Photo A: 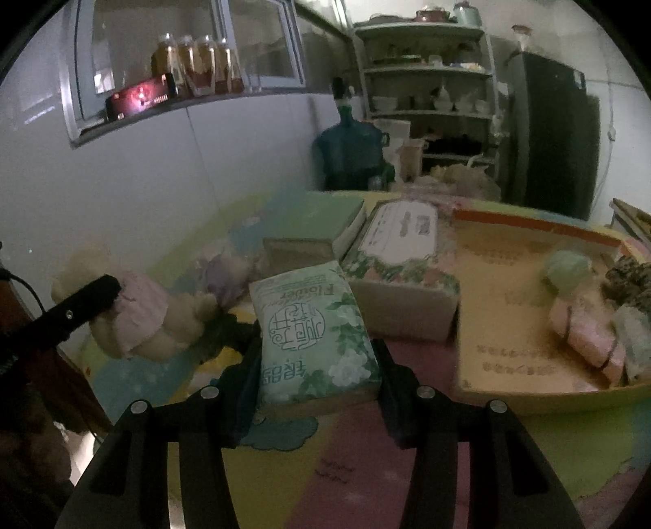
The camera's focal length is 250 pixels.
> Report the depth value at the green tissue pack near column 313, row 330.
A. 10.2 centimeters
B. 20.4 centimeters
A
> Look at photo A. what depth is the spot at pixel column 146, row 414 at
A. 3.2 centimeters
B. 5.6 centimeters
B
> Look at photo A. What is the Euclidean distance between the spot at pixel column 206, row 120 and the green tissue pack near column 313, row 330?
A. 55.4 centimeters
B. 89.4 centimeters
A
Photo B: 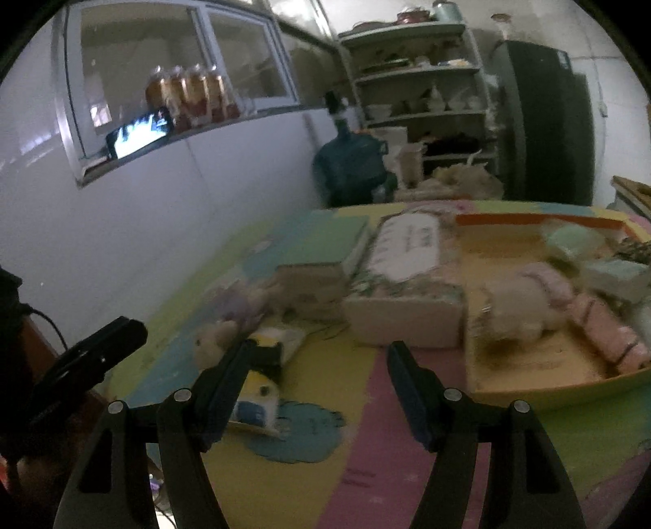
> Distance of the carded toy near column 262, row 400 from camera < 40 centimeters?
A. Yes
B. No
A
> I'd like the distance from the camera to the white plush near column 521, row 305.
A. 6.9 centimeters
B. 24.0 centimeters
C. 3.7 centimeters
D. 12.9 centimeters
D
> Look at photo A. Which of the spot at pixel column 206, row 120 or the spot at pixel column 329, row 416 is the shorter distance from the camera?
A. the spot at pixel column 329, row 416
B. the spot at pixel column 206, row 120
A
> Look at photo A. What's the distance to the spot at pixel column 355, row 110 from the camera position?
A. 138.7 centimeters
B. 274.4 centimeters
A
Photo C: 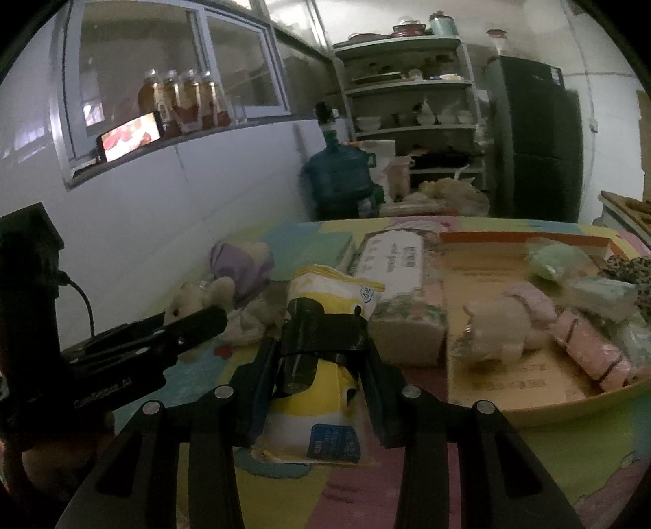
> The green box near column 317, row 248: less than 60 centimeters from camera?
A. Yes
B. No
A
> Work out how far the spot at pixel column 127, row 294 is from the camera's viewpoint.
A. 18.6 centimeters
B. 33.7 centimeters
B
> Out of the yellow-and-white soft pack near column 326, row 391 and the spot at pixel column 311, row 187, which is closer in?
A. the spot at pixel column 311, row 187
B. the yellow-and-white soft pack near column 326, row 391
B
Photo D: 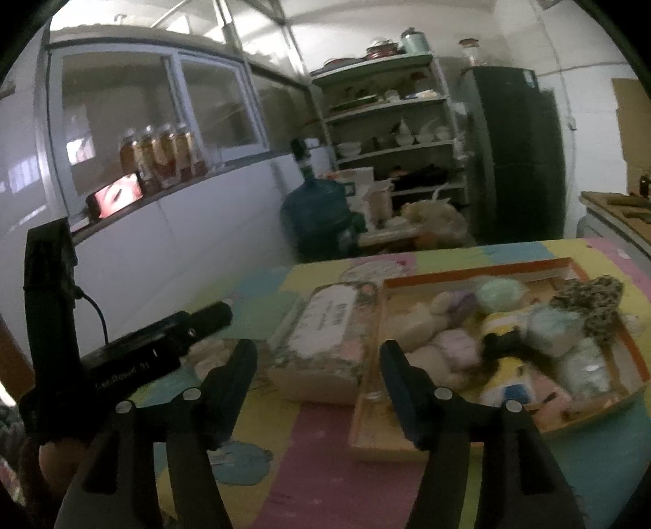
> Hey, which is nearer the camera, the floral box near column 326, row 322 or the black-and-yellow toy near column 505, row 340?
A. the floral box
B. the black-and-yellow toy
B
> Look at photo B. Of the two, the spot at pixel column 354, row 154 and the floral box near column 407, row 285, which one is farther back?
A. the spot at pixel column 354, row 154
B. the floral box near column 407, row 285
A
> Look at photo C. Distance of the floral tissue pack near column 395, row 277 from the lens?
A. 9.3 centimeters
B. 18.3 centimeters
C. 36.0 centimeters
B
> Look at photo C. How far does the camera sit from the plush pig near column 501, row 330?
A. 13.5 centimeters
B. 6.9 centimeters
A
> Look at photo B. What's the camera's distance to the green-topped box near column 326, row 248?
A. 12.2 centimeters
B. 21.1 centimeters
B
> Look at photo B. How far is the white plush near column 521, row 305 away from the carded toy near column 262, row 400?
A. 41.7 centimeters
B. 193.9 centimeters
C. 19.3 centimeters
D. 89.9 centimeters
C
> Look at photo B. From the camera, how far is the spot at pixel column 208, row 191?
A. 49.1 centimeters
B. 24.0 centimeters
A
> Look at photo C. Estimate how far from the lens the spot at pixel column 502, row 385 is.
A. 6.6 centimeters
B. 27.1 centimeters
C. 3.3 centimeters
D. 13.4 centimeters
D
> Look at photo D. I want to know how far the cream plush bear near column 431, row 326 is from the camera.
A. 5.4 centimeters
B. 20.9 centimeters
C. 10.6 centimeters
B
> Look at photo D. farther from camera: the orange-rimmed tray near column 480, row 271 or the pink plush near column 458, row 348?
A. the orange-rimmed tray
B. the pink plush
A
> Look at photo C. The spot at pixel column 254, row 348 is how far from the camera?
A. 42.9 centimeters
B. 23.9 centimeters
B
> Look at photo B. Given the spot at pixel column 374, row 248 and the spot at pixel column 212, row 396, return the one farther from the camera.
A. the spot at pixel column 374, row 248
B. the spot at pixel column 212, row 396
A
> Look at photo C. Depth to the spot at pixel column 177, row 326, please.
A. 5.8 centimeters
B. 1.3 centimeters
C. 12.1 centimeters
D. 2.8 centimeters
C
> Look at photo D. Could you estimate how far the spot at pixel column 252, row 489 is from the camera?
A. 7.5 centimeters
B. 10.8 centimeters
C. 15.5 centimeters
C
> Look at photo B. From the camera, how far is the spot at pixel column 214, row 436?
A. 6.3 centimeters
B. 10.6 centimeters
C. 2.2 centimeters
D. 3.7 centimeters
A
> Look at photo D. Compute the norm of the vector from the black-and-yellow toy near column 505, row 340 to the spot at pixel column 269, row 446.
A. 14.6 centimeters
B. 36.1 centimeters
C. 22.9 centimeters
C
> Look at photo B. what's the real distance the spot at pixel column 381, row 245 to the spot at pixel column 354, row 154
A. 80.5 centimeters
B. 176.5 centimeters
A
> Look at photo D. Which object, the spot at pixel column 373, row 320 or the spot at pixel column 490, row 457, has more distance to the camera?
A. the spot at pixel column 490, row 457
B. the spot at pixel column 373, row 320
B
